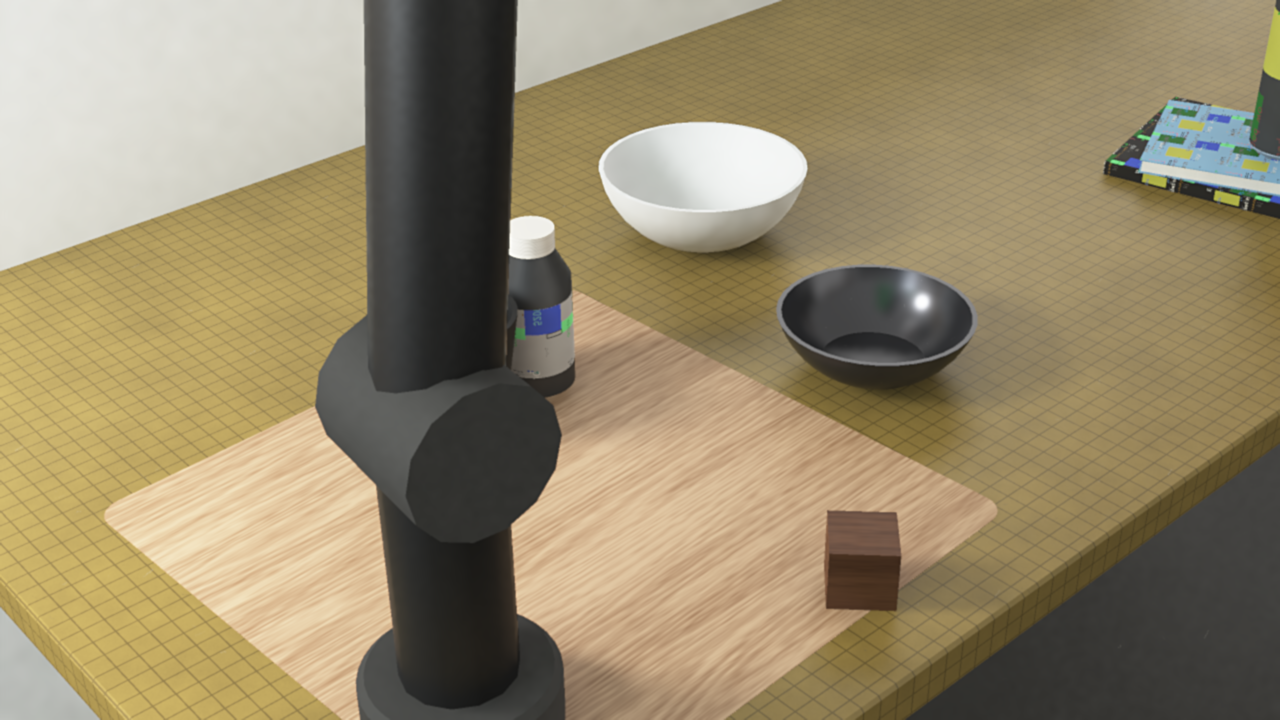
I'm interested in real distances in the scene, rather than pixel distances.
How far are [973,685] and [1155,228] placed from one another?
27.38 inches

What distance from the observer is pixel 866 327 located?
3.596ft

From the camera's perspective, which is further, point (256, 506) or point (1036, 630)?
point (1036, 630)

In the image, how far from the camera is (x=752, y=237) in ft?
3.854

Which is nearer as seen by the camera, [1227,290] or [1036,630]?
[1227,290]

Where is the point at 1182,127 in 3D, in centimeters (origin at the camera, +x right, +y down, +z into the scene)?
(42.6, -18.3, 131.9)

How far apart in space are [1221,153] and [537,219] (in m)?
0.574

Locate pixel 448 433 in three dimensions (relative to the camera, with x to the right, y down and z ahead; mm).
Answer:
(-76, 29, 663)

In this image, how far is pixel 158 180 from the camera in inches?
49.07

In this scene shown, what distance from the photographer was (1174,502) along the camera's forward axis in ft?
3.157

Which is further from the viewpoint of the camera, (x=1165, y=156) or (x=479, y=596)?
(x=1165, y=156)

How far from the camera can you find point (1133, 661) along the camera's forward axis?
179.0 cm

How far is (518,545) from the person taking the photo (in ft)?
3.006

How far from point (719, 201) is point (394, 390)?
61.5 centimetres

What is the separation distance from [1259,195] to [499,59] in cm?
80.5

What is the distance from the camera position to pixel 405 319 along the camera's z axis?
0.658 metres

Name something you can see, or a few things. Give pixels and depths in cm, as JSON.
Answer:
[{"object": "bottle", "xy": [541, 307], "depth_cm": 100.7}, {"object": "cube", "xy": [862, 560], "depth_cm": 85.0}]

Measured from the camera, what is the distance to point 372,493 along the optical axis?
0.958 metres
